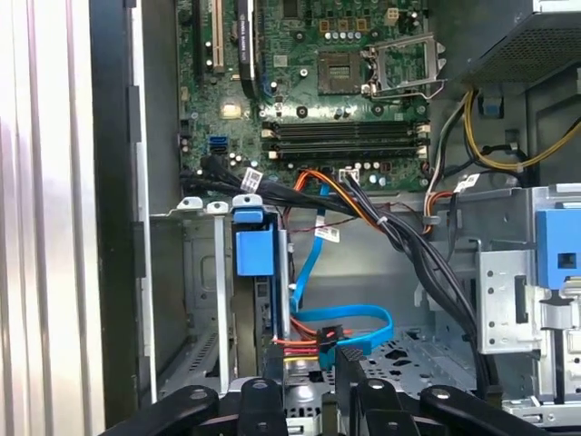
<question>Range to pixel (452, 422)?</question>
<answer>0.101 m.</answer>
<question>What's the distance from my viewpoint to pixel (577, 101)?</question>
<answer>Pixel (577, 101) sits about 0.301 m away.</answer>
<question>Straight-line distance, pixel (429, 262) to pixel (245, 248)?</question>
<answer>Around 0.143 m, point to point.</answer>
